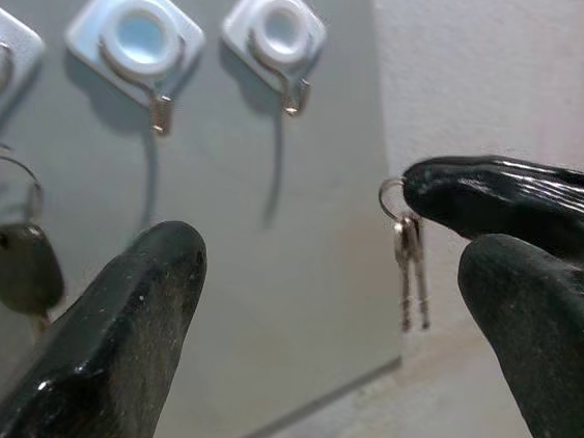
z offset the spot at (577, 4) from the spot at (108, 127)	6 inches
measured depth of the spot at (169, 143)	7 inches
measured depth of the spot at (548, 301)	3 inches
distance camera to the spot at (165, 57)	7 inches
